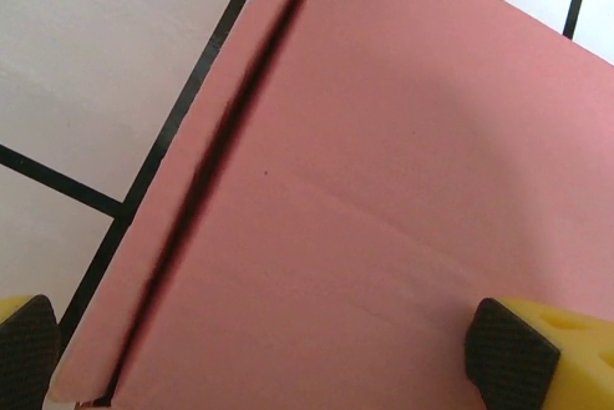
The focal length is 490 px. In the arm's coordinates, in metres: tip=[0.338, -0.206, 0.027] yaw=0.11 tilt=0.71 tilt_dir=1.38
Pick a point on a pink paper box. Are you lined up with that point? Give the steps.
Pink paper box: pixel (396, 153)
Spot straight below the gripper: (264, 320)
Offset right in the picture ≈ 0.026 m
Offset up in the picture ≈ 0.032 m
Picture right, in the arm's axes = (cos(yaw), sin(yaw)) = (cos(0.11), sin(0.11)) = (0.994, 0.110)
Picture up, in the arm's axes = (-sin(yaw), cos(yaw)) = (-0.110, 0.994)
Move = offset right × picture right + offset up × picture up = 0.026 × (0.994, 0.110) + 0.032 × (-0.110, 0.994) = (0.022, 0.035) m
Goal = tip + move = (0.338, -0.206) + (0.022, 0.035) = (0.360, -0.171) m
Length of the move = √(0.022² + 0.035²) = 0.041 m
Lined up (within 0.02 m)? 0.041 ≥ 0.02, so no
